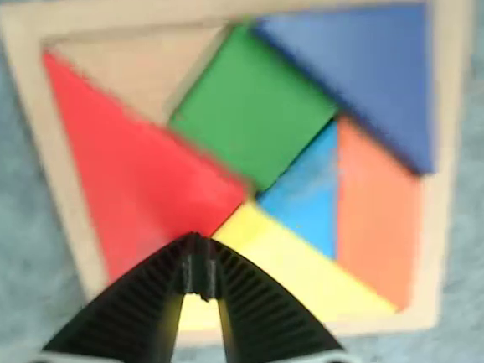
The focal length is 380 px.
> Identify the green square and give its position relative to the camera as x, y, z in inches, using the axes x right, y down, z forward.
[0.3, -0.5, 4.3]
